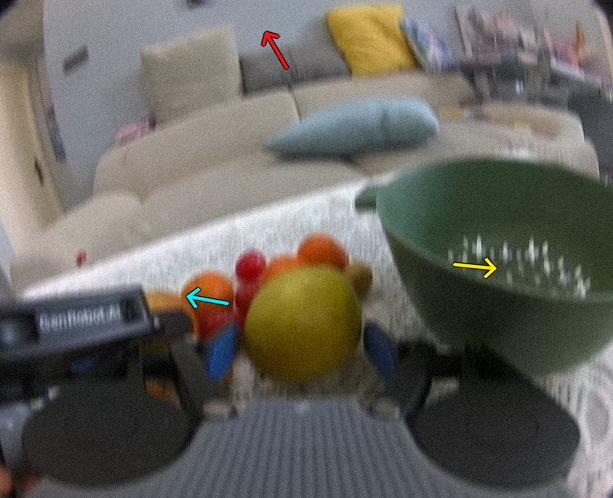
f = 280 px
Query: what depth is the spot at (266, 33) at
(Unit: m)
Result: ~1.076m
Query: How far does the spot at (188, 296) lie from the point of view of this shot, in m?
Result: ~0.217m
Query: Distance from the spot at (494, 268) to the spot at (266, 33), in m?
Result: ~1.447m
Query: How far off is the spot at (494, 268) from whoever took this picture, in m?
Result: ~0.204m
